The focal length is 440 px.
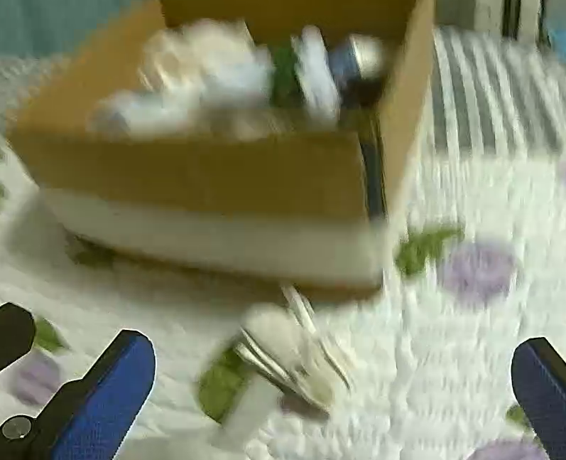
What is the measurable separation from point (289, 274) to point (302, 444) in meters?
0.08

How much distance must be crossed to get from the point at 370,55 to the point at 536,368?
0.713 feet

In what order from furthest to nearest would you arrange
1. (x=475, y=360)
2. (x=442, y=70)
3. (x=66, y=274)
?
(x=442, y=70) → (x=66, y=274) → (x=475, y=360)

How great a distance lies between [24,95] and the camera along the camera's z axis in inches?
20.28

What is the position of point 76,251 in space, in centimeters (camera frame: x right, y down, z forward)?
(-15.1, 1.6, 29.5)

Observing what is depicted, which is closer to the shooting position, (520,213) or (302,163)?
(302,163)

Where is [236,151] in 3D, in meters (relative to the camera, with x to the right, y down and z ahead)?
(-0.018, -0.029, 0.162)

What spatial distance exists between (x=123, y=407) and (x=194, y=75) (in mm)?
221

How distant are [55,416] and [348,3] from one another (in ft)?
0.96

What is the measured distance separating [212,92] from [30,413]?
0.730 ft

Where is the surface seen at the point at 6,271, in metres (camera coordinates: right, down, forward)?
(-0.221, 0.034, 0.298)

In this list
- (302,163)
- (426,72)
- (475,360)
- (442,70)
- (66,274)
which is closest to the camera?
(302,163)

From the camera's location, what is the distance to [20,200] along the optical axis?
1.094 ft

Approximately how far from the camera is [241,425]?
0.20m

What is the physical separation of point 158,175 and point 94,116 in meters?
0.14

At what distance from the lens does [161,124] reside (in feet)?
0.82

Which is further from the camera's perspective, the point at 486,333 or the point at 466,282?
the point at 466,282

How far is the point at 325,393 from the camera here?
0.616 feet

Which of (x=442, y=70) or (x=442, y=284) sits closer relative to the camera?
(x=442, y=284)

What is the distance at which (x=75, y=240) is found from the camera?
11.83 inches

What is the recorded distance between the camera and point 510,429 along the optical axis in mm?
172

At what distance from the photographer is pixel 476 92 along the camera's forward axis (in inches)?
12.87

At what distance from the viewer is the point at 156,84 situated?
10.30 inches
